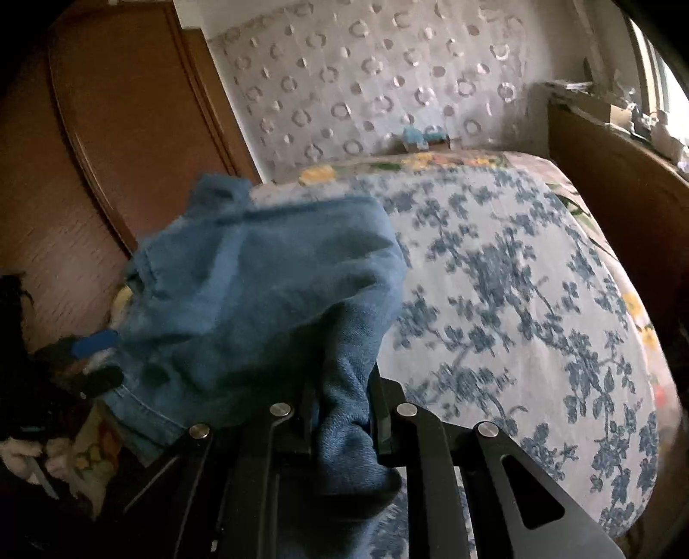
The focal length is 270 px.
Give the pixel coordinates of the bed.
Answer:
[516,280]

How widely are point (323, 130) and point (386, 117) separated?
52.7 cm

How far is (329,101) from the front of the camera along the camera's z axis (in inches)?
67.05

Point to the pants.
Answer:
(267,301)

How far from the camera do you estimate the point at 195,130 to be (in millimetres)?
935

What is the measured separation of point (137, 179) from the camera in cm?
69.6

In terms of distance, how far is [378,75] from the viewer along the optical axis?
1474 millimetres

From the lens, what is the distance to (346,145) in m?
1.969

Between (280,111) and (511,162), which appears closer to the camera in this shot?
(511,162)

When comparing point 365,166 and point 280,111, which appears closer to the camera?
point 365,166

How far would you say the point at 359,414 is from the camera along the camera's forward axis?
0.085 meters

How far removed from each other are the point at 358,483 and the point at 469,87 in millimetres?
2273

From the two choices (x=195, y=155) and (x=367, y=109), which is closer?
(x=195, y=155)

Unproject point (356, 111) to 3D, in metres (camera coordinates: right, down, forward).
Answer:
(0.134, -1.456, 1.737)

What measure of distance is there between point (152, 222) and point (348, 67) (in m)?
1.767

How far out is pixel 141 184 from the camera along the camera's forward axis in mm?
717

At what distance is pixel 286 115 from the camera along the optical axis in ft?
6.051

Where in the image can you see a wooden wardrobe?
(108, 129)

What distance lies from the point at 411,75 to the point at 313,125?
0.902 metres

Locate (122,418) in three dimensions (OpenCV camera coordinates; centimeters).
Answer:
(-14.3, 8.0, 12.0)
